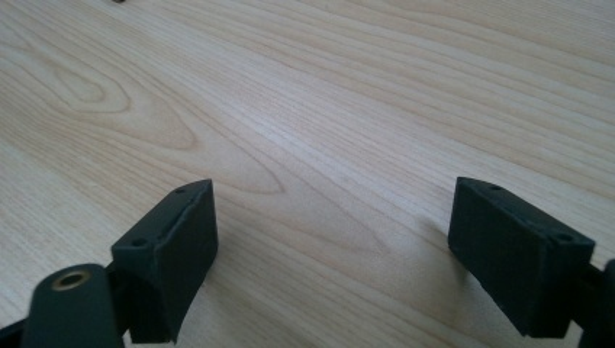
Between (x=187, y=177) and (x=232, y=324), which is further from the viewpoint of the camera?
(x=187, y=177)

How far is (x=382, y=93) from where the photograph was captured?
0.14 meters

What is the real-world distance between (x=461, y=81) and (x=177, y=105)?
0.409 feet

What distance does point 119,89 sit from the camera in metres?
0.14

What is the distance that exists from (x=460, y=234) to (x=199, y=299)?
78 mm

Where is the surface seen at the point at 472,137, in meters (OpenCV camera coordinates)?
(0.066, -0.015, 0.125)

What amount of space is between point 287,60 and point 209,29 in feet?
0.15

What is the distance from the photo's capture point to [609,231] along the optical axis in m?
0.11

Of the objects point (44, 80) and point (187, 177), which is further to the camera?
point (44, 80)

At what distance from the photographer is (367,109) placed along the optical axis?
0.434 ft

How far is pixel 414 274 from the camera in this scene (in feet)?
0.33

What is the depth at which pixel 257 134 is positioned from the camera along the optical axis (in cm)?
12.6

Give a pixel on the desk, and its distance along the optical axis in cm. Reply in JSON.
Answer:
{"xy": [327, 109], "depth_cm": 13.2}

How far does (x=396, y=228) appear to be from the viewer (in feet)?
0.35

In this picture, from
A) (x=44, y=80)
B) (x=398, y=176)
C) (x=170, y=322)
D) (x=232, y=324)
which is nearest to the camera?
(x=170, y=322)

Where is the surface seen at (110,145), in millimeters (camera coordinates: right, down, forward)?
(-77, -11, 123)

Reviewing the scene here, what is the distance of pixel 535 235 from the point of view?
0.06 m

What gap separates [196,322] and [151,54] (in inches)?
4.84
